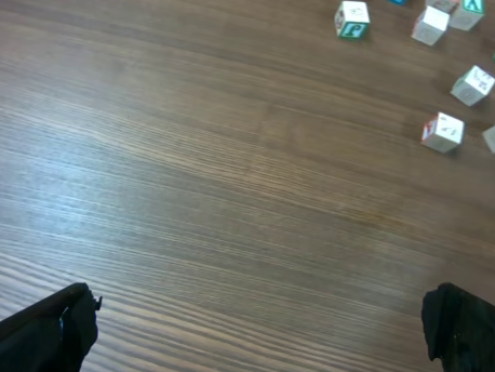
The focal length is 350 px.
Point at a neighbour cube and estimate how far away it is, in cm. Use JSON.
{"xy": [443, 129], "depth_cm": 38.6}
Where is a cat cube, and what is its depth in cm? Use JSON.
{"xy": [475, 84], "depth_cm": 41.2}
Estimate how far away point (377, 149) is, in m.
0.399
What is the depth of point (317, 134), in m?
0.394
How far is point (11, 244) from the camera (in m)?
0.312
